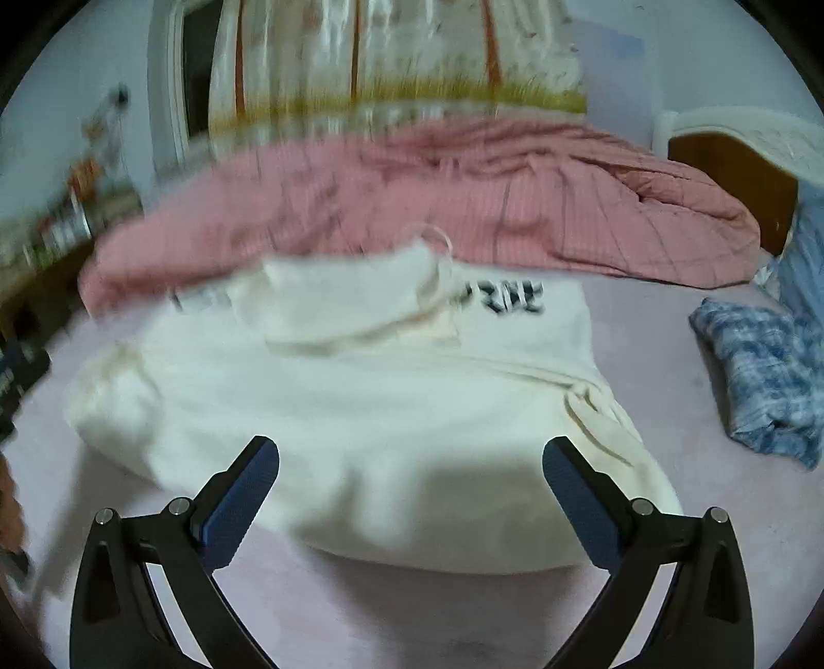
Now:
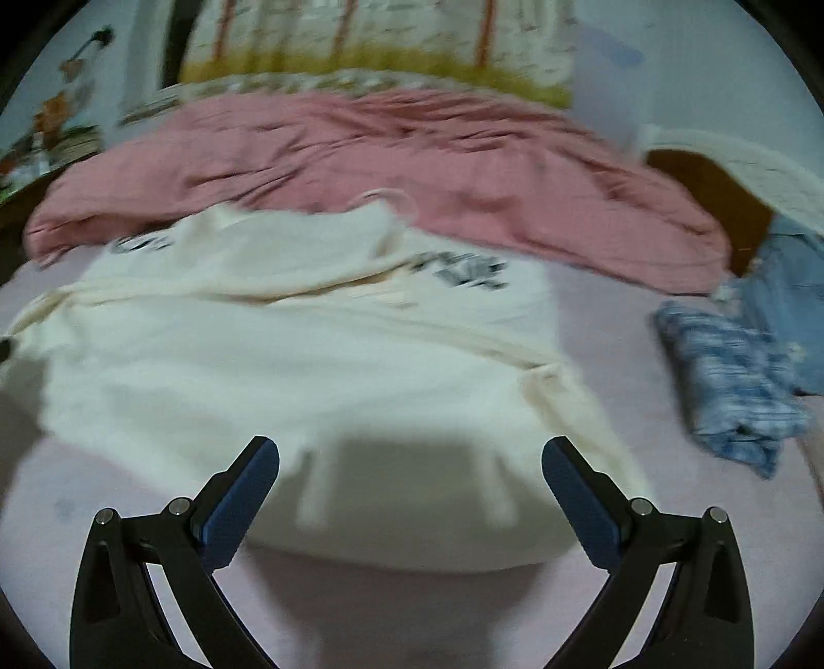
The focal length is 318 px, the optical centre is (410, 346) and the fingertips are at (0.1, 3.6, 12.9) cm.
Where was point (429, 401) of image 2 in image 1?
[474, 428]
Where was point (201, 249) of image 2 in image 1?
[257, 304]
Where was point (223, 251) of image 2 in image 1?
[279, 304]
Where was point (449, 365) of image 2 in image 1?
[492, 393]
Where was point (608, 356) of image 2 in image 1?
[645, 366]
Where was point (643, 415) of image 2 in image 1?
[684, 420]
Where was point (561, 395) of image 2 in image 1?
[591, 413]
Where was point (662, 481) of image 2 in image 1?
[699, 485]
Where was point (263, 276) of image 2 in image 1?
[320, 324]
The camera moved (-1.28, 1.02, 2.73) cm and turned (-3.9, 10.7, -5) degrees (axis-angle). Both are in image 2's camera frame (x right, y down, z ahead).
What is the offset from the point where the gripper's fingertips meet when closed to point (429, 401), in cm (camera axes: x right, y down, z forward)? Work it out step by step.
Same point in image 1: (474, 428)
Lens distortion: too large to triangulate
Depth ≈ 21.2 cm
Right of the camera = (x − centre x) × depth / focal length = (429 − 410) × 21.2 / 318 = 1.3 cm
Down from the camera = (y − centre y) × depth / focal length = (401 − 346) × 21.2 / 318 = 3.7 cm
Offset = (right, down, depth) − fingertips = (1.3, 3.7, 21.2) − (0.1, 3.6, 12.9) = (1.2, 0.1, 8.3) cm
Would the fingertips close on that exact spot? no
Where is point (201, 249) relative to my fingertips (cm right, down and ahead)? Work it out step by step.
Same point in image 1: (257, 304)
Lens distortion: too large to triangulate
Depth ≈ 23.9 cm
Right of the camera ≈ -19.6 cm
Down from the camera ≈ -9.1 cm
Offset = (right, down, depth) − fingertips = (-19.6, -9.1, 23.9) − (0.1, 3.6, 12.9) = (-19.7, -12.7, 11.0) cm
Would the fingertips close on that exact spot? no
